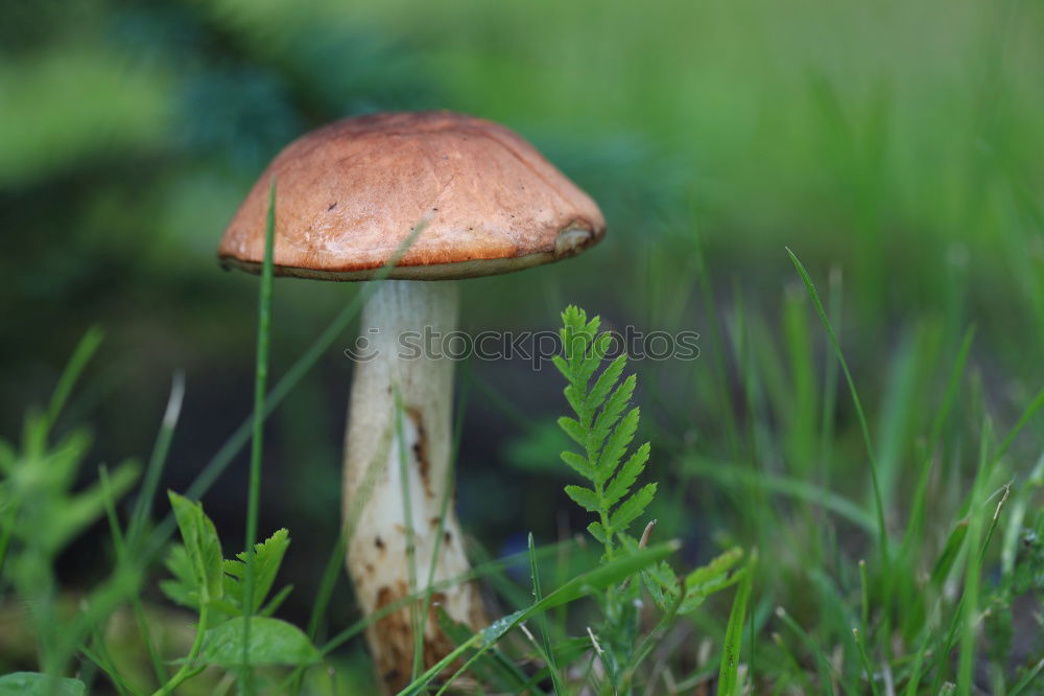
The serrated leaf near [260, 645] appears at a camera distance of 21.9 cm.
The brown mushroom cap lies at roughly 24.7 cm from the camera.
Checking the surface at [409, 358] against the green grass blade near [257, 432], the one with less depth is the green grass blade near [257, 432].
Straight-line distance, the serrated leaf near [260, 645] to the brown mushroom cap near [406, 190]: 9.5 cm.
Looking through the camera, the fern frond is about 21.2 cm away.
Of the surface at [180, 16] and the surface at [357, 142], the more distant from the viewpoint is the surface at [180, 16].
